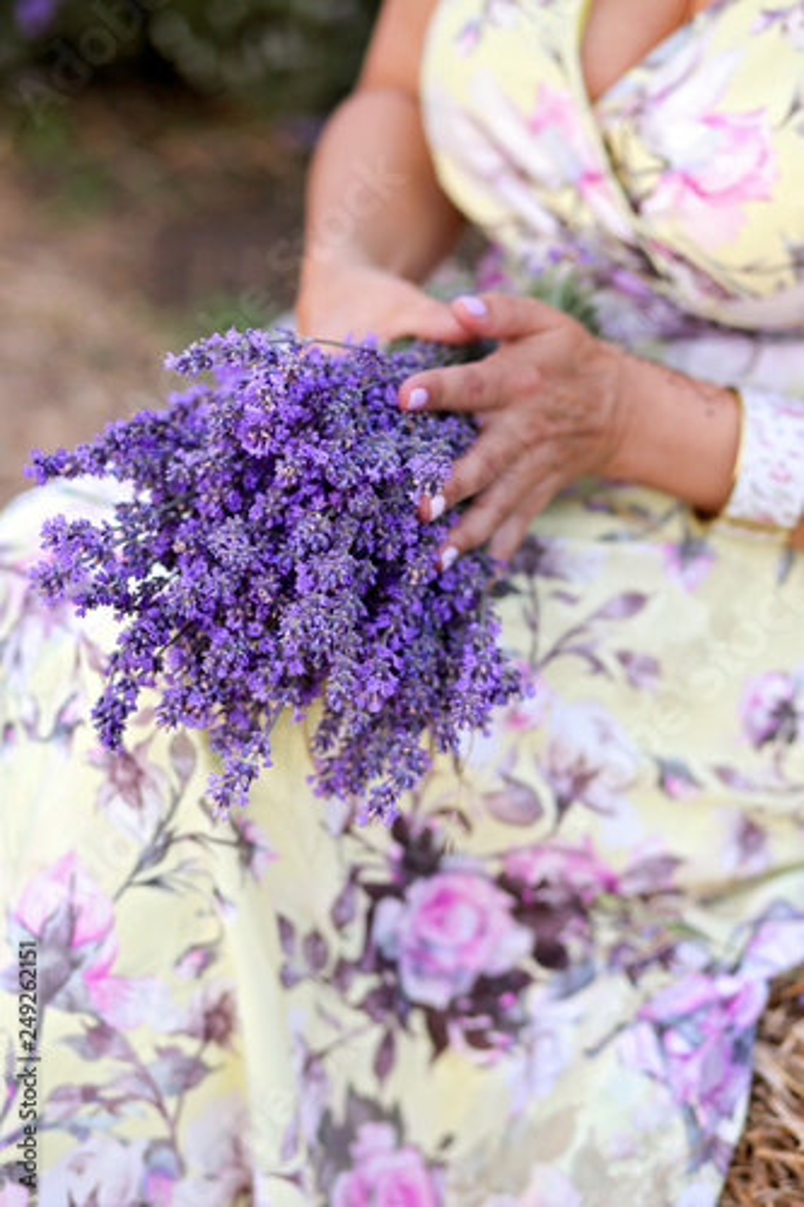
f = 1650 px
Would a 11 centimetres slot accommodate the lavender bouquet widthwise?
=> no
